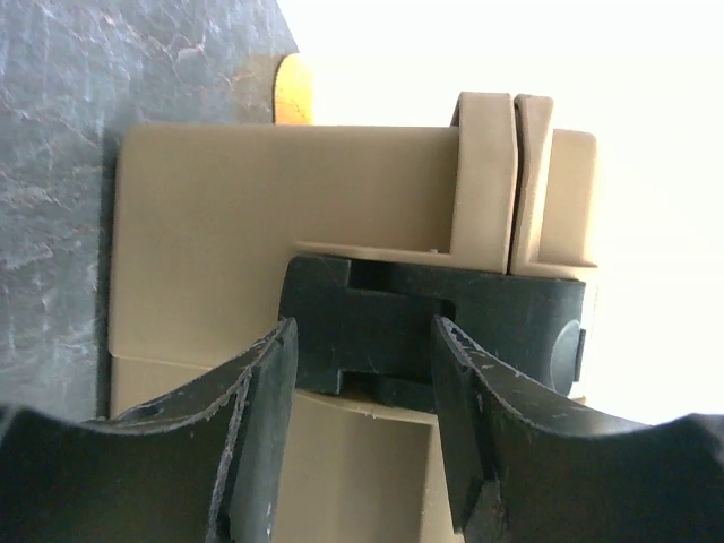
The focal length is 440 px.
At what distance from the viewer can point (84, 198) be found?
0.618ft

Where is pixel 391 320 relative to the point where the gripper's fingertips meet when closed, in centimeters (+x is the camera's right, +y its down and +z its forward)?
(1.0, -0.3, 0.5)

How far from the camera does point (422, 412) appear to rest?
15.2 cm

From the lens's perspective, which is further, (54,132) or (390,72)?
(390,72)

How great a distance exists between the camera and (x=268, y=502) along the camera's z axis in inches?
4.09

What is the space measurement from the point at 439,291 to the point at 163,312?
0.412 feet

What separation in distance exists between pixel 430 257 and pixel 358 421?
7.7 cm

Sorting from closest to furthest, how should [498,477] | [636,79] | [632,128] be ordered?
[498,477], [636,79], [632,128]

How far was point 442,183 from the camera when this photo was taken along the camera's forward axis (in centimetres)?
17.0

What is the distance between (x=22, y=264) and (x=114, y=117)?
8.1cm

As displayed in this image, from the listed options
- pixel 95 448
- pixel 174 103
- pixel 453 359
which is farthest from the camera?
pixel 174 103

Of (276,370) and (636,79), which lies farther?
(636,79)

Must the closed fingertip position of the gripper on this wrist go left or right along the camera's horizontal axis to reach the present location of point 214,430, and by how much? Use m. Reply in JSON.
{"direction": "left", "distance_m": 0.021}

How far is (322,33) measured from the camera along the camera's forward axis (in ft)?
1.647

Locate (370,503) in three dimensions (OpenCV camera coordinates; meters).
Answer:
(0.001, 0.096, 0.184)

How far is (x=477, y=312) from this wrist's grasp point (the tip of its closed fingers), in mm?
39

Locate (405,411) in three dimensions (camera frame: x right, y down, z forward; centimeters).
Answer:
(1.3, 4.8, 15.4)

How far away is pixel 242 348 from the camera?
0.619ft

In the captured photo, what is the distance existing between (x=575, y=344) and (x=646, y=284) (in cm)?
68.0

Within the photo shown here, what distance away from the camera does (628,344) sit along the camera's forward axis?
72.7 cm

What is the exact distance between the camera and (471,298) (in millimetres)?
150

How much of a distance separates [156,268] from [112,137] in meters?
0.065

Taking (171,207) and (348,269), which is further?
(171,207)

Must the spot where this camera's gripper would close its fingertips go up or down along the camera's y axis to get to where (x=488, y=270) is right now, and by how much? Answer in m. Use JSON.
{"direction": "up", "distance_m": 0.020}

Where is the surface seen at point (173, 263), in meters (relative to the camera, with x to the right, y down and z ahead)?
(-0.087, -0.004, 0.196)

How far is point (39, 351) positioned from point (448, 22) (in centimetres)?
46.7

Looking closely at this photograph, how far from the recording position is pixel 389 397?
0.152 meters
